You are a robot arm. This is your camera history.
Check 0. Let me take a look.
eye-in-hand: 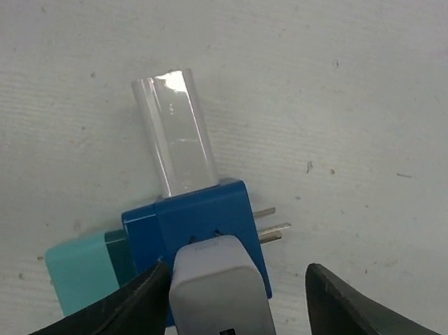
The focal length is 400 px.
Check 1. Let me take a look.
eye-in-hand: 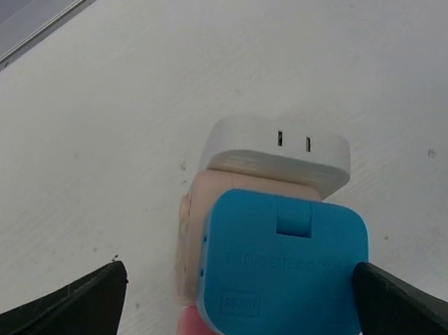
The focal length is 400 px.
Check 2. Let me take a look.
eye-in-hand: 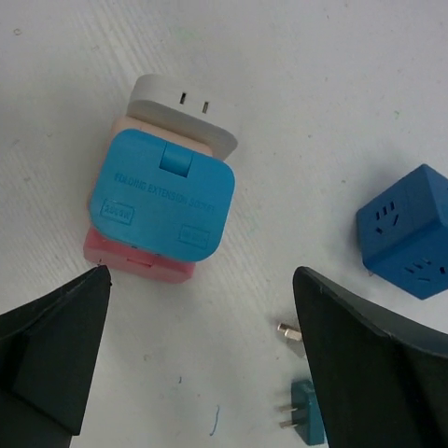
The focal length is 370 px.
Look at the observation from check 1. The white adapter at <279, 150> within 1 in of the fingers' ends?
nope
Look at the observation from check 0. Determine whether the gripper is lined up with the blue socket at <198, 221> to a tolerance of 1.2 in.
yep
